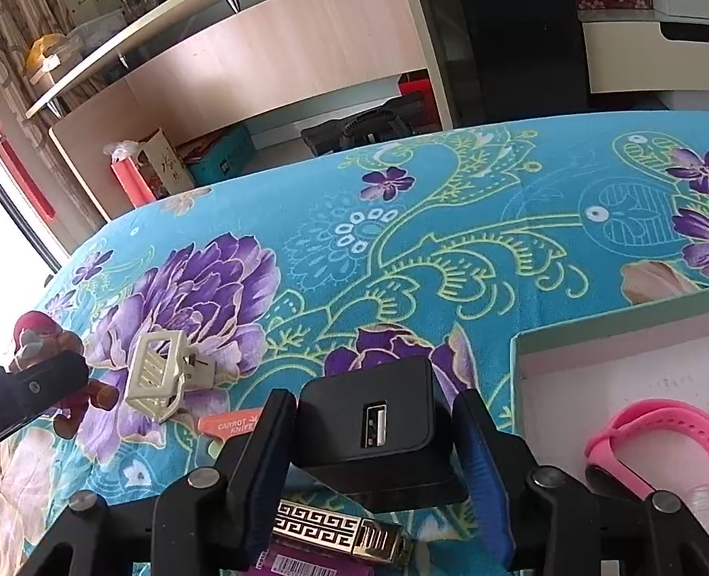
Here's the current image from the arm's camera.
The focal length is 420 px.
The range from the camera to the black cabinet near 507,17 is 89 cm.
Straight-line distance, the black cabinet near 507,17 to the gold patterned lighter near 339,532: 119 cm.
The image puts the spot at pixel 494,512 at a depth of 7 cm.
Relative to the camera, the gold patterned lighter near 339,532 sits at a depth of 13 cm.
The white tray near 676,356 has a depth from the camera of 14 cm.
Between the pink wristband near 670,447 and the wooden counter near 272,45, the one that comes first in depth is the pink wristband.
